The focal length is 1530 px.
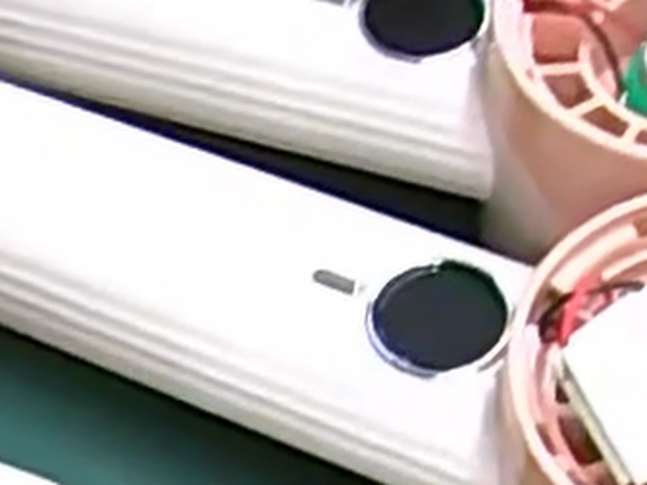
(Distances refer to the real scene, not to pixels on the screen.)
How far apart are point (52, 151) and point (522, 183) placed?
0.08 m

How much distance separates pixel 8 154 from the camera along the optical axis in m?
0.27

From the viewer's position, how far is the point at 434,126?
10.54 inches

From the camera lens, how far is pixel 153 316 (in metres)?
0.24

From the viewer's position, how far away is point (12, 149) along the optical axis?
268mm

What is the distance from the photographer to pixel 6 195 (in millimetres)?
258

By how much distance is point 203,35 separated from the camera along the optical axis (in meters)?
0.28

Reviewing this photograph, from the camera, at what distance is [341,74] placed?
269 millimetres

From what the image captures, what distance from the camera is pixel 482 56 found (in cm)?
25.8

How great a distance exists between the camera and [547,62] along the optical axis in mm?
258

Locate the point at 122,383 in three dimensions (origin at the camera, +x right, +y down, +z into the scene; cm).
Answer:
(-3.4, 2.4, 25.5)

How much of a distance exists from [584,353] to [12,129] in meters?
0.12

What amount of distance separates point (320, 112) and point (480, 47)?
0.103 ft

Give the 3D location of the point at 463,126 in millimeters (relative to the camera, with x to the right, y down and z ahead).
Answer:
(23, -20, 261)

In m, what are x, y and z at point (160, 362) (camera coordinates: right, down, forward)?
(-0.026, 0.019, 0.245)
